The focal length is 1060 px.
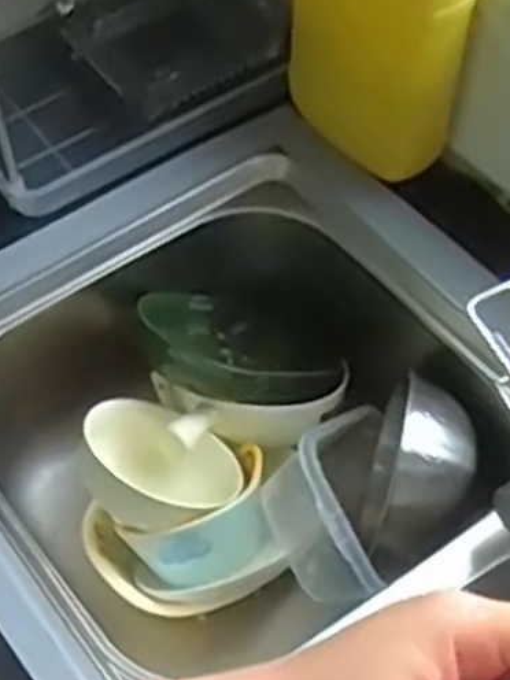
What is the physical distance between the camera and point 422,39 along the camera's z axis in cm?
77.8

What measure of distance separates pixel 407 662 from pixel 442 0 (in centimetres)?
55.5

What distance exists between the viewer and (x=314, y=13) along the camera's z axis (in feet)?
2.806

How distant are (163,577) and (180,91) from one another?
402 millimetres

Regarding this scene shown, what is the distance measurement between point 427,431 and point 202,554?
0.631 feet

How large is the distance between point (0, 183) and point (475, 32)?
0.364 metres

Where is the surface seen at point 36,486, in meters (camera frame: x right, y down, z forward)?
(-0.188, 0.125, 0.891)

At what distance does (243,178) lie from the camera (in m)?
0.901

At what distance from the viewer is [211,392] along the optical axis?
33.91 inches

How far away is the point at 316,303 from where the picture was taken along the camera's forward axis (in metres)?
0.944

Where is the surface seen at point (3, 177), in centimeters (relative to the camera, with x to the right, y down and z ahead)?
(-19.6, -12.3, 83.6)

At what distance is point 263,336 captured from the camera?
95.8 cm

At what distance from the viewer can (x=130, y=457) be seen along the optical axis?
84.8cm

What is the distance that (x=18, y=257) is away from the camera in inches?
33.03

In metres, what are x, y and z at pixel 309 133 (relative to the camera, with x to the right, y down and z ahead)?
(0.042, -0.165, 0.916)

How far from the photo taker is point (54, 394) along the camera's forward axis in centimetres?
87.7
